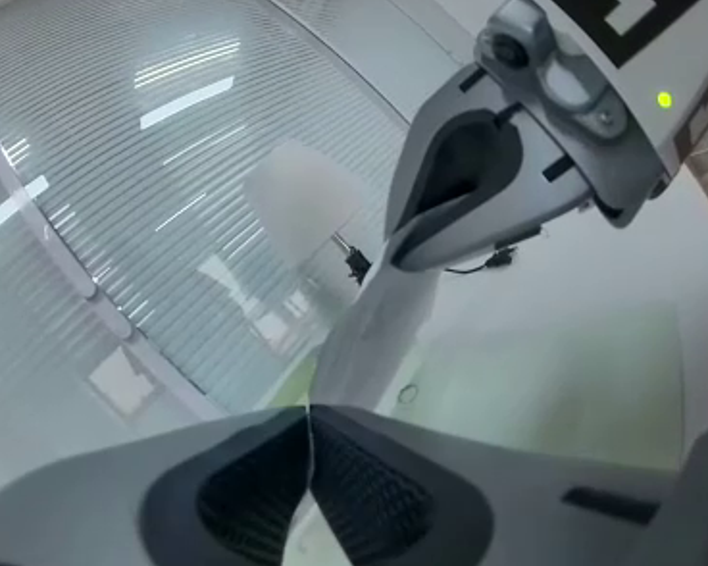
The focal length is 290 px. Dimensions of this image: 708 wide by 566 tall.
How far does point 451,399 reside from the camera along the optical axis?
0.844 feet

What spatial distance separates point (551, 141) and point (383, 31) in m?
1.38

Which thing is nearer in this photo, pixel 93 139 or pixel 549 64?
pixel 549 64

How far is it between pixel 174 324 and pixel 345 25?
1.18 metres

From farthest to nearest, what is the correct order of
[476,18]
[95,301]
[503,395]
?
[476,18] > [95,301] > [503,395]

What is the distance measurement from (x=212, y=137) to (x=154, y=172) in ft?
0.49

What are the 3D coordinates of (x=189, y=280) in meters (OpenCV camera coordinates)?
(-0.292, -0.003, 0.466)

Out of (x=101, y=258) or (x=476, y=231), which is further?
(x=101, y=258)

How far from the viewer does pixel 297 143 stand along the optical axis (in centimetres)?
39.7

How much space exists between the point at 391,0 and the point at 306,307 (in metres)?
1.76

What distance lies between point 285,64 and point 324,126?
9.06 inches

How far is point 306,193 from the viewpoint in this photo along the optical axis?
1.275 feet

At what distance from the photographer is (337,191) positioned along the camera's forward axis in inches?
15.31

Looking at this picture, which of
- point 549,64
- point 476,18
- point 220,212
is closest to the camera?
point 549,64

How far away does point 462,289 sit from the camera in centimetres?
38.1

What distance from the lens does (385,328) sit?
174 mm

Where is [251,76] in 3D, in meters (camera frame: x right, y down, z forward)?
(-0.248, -0.531, 0.607)

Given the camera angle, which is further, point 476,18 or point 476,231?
point 476,18

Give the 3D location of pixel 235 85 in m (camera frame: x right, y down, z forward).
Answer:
(-0.275, -0.483, 0.578)

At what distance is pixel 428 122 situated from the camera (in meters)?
0.14

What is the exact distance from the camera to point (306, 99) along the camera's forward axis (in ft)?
2.25

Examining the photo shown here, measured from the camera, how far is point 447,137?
0.455ft

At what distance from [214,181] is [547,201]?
1.864 feet
